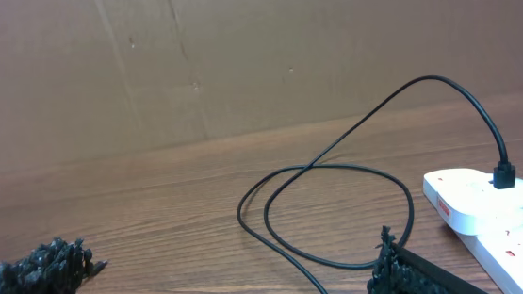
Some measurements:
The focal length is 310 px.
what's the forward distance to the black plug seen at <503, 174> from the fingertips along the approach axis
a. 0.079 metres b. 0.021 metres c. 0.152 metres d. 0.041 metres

c

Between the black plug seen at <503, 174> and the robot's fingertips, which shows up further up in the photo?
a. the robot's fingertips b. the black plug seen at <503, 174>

b

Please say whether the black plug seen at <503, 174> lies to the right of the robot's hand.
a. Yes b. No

a

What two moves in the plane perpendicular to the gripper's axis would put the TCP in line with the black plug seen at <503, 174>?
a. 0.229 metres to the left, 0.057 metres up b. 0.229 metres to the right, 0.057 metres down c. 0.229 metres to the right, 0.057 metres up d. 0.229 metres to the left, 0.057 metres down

b

